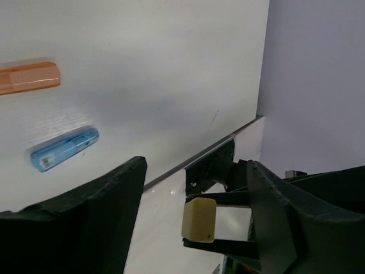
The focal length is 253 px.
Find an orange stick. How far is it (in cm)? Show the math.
Location: (28, 77)
Opposite edges: (27, 65), (31, 91)
Size in the image = sqrt((31 - 27)^2 + (91 - 65)^2) = 26 px
Real size: about 2.7 cm
Depth = focal length * real size / size in the image = 253 * 2.7 / 26 = 26.3 cm
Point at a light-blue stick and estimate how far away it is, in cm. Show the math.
Location: (64, 148)
Opposite edges: (59, 135), (69, 158)
Size in the image = sqrt((69 - 59)^2 + (158 - 135)^2) = 25 px
Real size: about 3.0 cm
Depth = focal length * real size / size in the image = 253 * 3.0 / 25 = 30.4 cm
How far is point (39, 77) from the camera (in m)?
0.266
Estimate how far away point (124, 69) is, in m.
0.360
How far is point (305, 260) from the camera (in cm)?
6.4
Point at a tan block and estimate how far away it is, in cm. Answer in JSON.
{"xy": [199, 219], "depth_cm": 13.5}
